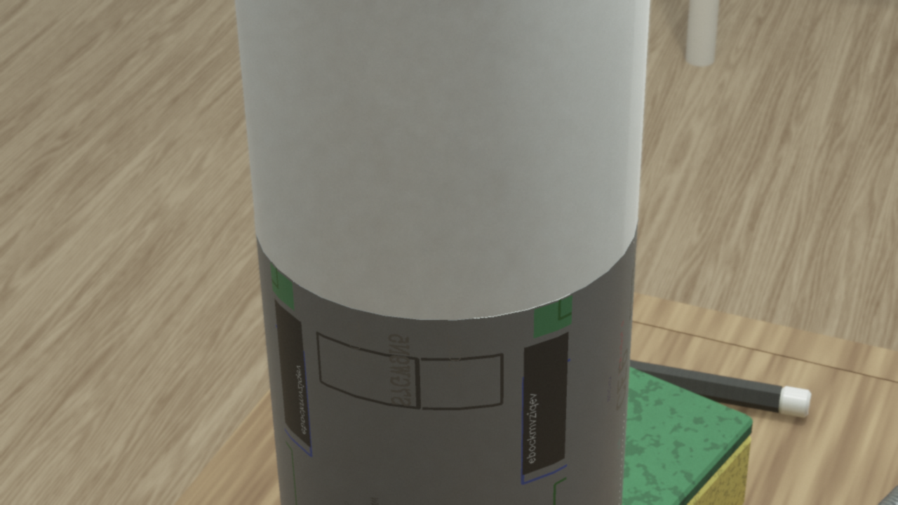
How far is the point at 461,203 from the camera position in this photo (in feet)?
1.110

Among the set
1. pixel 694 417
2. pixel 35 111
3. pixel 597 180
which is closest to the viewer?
pixel 597 180

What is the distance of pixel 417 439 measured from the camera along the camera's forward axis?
372 mm

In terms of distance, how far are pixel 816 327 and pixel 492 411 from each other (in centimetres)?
96.3

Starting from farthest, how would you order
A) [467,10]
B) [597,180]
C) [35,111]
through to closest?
[35,111] > [597,180] > [467,10]

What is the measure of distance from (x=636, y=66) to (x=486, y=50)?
0.145 feet

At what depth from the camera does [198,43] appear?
171.3 centimetres

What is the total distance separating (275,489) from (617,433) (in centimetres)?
17.1

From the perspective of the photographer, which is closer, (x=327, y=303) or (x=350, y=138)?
(x=350, y=138)

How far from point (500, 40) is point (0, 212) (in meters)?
1.194

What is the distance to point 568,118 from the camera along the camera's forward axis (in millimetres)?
336

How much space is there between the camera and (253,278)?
1.359 metres

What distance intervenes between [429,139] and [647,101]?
128.7 centimetres

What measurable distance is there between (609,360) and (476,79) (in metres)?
0.089

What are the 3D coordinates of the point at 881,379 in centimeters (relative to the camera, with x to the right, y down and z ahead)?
(15.0, 4.4, 58.6)

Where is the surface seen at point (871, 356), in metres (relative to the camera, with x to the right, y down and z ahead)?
(0.149, 0.037, 0.596)

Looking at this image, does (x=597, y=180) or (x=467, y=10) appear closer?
(x=467, y=10)

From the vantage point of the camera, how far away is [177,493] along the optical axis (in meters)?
1.145

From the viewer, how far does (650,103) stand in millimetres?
1594

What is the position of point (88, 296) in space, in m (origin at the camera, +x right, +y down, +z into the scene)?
(-0.286, 0.035, 1.341)

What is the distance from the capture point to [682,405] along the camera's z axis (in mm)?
520

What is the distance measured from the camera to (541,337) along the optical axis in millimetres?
363
